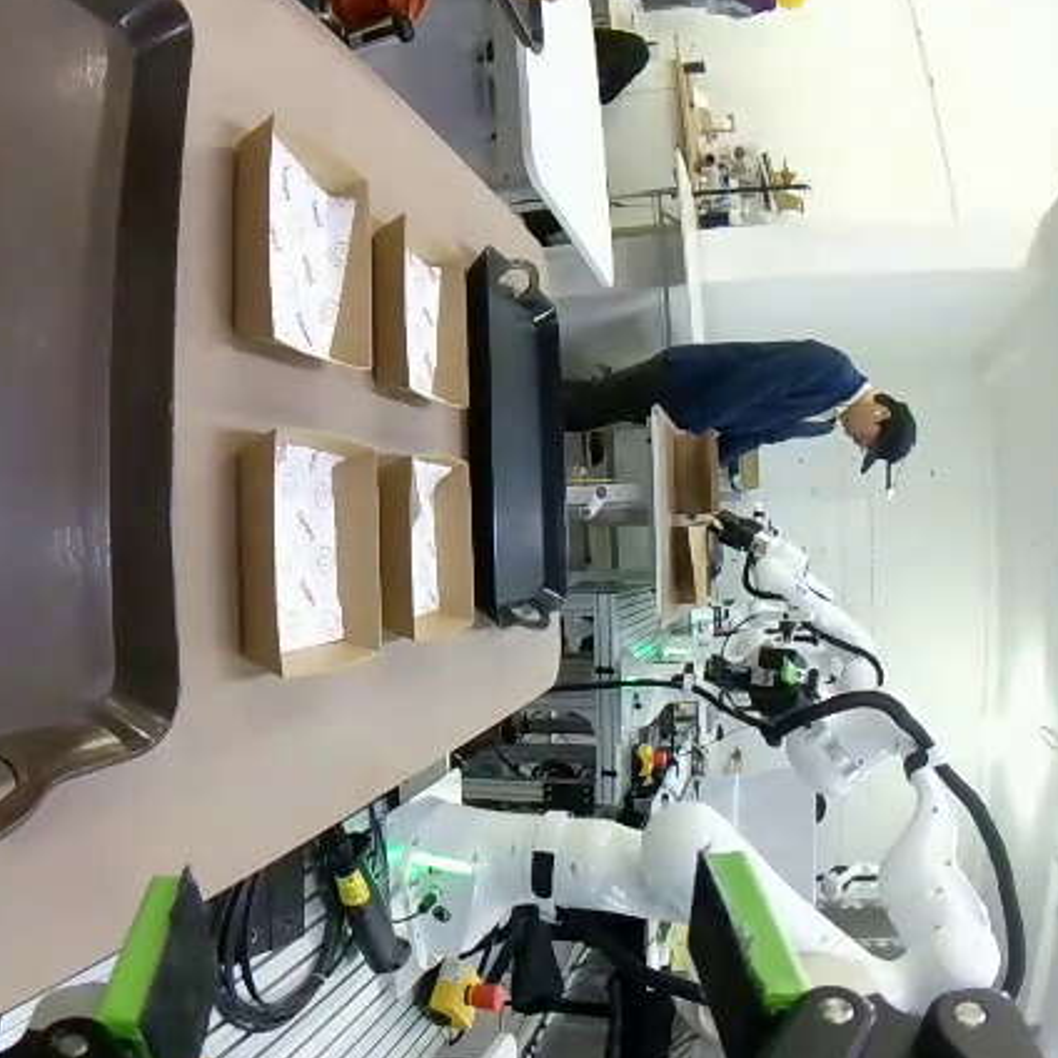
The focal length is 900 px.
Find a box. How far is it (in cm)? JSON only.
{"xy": [273, 527], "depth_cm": 50.9}
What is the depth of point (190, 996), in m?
0.12
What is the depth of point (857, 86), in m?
3.80
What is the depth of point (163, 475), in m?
0.41
